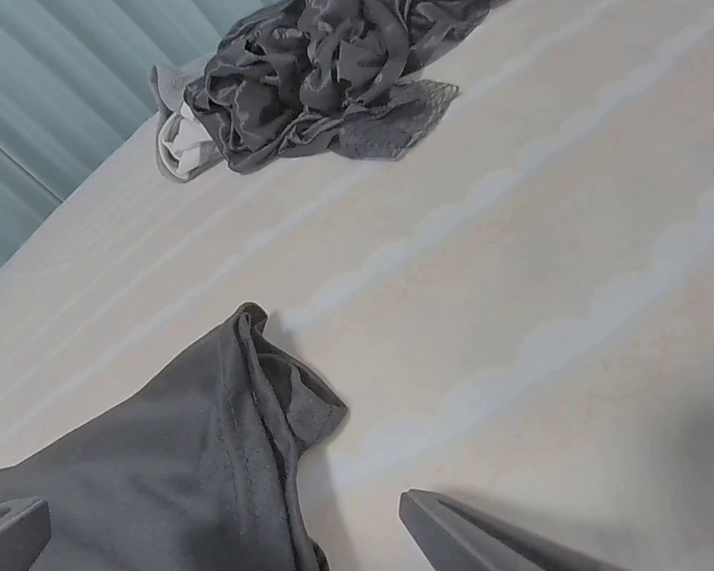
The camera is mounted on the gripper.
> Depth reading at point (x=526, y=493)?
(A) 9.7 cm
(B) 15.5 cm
(A)
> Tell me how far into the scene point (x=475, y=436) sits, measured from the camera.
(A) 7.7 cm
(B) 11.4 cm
(B)
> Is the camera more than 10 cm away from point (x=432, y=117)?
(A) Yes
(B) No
(A)
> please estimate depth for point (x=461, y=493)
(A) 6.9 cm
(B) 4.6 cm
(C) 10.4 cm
(C)
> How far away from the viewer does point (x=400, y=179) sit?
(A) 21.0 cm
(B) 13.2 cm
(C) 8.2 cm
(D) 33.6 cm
(A)
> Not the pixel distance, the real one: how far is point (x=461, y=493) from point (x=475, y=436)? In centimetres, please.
1.7 cm
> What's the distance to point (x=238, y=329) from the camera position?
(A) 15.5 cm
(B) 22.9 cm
(A)
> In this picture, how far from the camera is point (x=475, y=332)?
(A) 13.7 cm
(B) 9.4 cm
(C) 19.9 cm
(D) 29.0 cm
(A)
